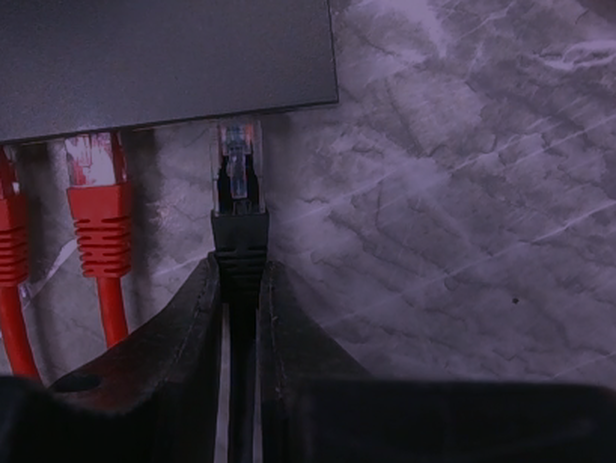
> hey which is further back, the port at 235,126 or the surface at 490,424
port at 235,126
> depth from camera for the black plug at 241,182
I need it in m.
0.133
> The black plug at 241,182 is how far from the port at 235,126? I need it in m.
0.013
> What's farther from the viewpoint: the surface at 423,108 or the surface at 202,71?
surface at 423,108
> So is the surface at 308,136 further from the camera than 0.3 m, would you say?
No.
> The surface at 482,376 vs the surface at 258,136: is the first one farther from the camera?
Yes.
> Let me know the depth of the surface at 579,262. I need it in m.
0.150
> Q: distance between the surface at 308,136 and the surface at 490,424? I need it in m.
0.118
